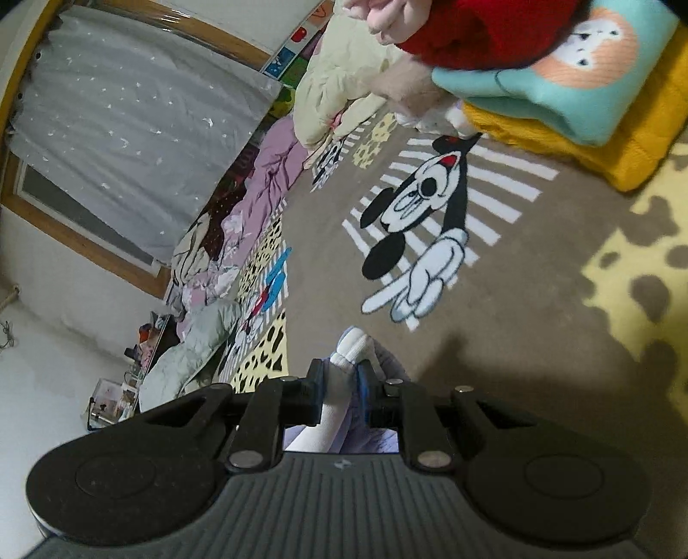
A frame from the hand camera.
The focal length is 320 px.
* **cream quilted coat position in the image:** (336, 90)
